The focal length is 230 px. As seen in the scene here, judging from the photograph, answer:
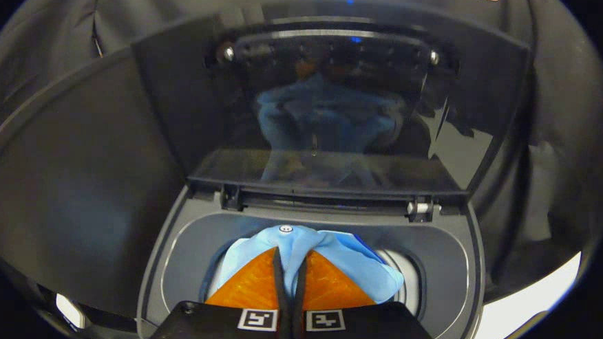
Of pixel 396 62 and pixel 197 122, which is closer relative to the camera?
pixel 396 62

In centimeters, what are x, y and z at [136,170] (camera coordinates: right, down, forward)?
(-19.1, 0.4, 21.2)

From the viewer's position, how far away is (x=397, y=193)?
0.225 m

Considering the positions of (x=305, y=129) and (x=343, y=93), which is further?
(x=305, y=129)

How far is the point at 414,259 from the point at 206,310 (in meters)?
0.247

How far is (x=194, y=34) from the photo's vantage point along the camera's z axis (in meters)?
0.146

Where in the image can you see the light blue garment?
(352, 265)

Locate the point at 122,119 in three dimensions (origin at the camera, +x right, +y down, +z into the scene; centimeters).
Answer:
(-19.4, -5.9, 18.1)

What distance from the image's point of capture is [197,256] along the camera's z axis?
24.3 centimetres

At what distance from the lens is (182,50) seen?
0.157 m

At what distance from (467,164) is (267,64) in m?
0.227

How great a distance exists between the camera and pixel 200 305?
6.7 cm

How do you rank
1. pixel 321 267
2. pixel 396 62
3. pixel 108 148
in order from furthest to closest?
pixel 108 148
pixel 396 62
pixel 321 267

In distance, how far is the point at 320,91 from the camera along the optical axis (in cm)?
17.4

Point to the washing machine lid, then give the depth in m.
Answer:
(345, 110), 0.186 m

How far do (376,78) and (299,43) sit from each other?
0.067 meters

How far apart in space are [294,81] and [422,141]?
0.134 metres

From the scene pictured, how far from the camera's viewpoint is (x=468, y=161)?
192 millimetres

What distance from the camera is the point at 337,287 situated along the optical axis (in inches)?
3.75
